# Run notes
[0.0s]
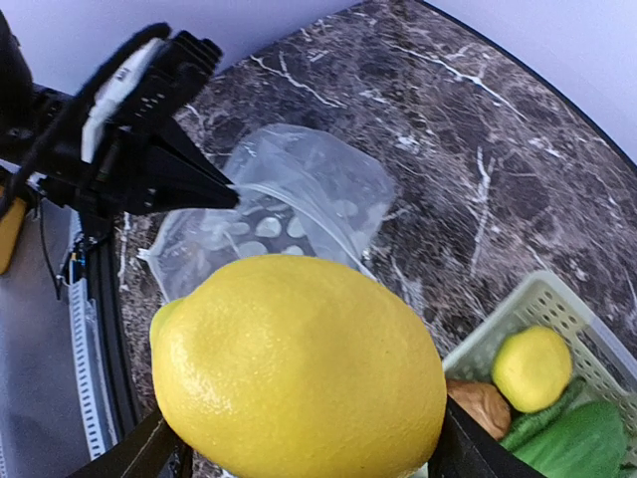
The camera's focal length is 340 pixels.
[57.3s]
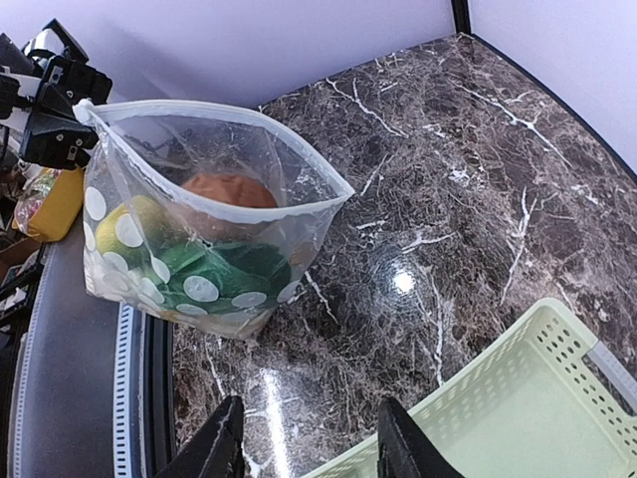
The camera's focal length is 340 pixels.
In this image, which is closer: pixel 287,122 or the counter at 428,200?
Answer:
The counter at 428,200.
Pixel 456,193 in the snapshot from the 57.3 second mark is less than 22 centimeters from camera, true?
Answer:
No.
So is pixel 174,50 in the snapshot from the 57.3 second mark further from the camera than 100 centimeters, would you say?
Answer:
No.
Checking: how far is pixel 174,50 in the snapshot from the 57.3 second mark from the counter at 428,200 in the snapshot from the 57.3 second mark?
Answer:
About 58.4 centimeters.
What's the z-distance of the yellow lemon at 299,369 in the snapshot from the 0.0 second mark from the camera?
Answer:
About 6.3 centimeters.
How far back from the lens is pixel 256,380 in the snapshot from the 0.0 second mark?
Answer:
About 6.1 centimeters.
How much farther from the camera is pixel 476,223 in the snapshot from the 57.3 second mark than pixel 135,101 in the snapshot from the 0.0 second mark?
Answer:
25.6 centimeters.
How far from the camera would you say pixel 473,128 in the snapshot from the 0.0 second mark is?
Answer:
About 39.0 centimeters.
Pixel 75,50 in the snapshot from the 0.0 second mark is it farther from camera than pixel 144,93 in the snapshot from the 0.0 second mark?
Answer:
Yes.
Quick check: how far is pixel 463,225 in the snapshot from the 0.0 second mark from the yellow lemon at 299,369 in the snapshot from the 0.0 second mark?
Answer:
About 33.0 centimeters.
